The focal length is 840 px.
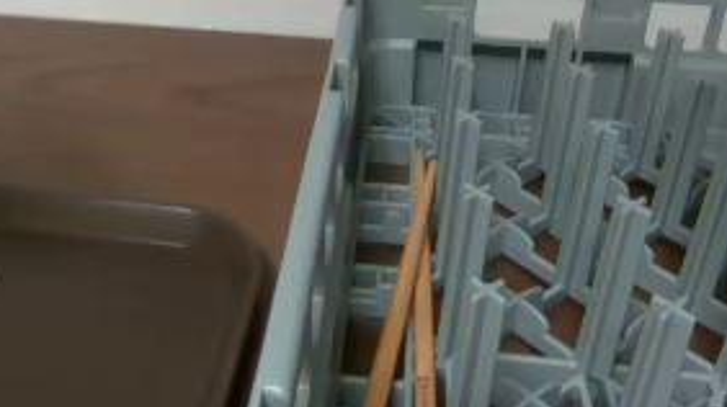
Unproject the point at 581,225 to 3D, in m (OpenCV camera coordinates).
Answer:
(0.092, 0.009, 0.365)

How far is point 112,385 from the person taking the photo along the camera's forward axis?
1.054ft

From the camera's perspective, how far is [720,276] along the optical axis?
371mm

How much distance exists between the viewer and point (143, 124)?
1.615ft

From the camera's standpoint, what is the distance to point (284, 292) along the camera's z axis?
22.2 centimetres

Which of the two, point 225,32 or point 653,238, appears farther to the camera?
point 225,32

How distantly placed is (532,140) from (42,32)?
366mm

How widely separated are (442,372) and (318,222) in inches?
4.14

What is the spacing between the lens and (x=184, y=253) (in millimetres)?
391

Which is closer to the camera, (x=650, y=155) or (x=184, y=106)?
(x=650, y=155)

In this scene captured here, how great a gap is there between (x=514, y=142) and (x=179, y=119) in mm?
197

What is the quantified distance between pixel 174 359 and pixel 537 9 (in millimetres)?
305

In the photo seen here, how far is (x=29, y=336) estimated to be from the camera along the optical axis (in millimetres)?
340

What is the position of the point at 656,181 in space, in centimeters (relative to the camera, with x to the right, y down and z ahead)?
(15.5, -1.3, 45.7)

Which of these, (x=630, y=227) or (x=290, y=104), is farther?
(x=290, y=104)

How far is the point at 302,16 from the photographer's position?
602 mm

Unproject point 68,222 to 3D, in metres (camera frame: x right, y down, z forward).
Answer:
(-0.143, 0.009, 0.397)

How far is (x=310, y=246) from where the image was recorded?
239mm

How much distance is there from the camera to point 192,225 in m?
0.395

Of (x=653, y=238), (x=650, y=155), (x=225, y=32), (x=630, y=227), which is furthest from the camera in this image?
(x=225, y=32)

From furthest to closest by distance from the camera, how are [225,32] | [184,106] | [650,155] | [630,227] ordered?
[225,32] > [184,106] > [650,155] > [630,227]

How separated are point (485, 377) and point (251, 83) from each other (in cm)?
33.1

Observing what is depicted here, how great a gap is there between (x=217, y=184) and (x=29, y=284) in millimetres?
115
